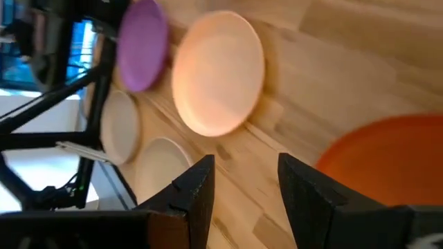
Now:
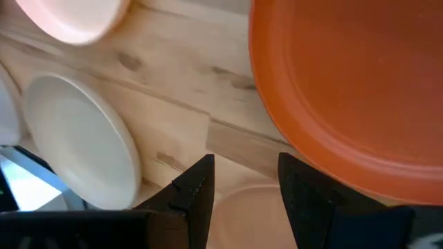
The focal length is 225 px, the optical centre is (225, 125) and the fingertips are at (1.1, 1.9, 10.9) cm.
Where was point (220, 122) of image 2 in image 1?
[269, 216]
